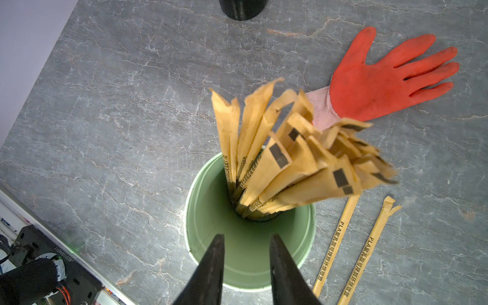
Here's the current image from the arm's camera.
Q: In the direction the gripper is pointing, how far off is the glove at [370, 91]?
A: Roughly 21.1 centimetres.
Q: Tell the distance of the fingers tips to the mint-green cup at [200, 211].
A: About 7.5 centimetres.
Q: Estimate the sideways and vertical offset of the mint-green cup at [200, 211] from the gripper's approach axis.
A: Shift 4.2 centimetres to the left and 3.1 centimetres down.
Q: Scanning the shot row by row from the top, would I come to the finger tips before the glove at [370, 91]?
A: No.
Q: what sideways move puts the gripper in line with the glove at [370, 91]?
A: About 19.0 centimetres to the right, I think.
